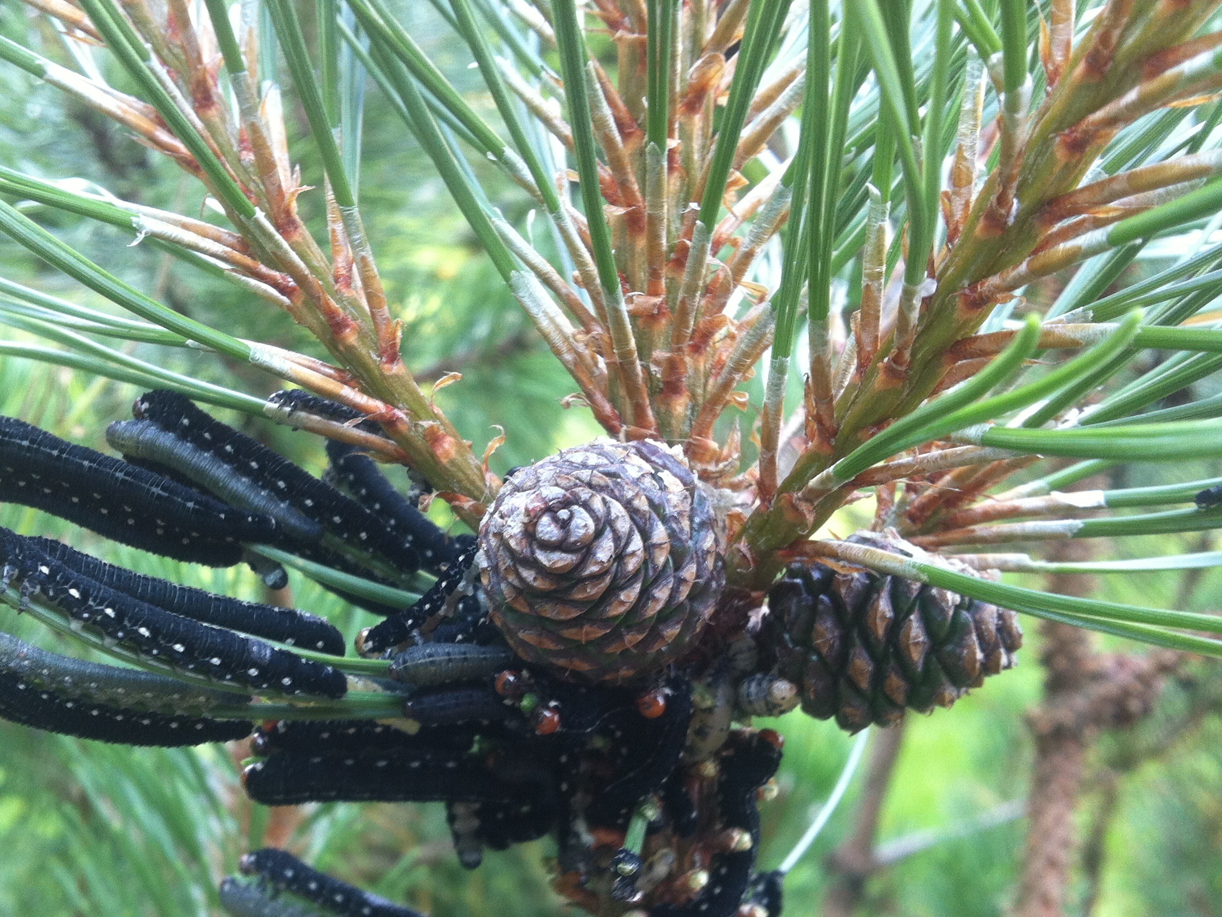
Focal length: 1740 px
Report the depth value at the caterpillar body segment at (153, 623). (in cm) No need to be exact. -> 10 centimeters
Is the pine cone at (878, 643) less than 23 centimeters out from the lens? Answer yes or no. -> Yes
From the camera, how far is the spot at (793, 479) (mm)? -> 108 millimeters
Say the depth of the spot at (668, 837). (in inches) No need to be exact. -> 5 inches
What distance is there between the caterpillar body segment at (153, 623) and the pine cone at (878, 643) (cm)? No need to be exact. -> 5 centimeters
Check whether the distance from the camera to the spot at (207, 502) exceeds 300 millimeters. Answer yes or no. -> No
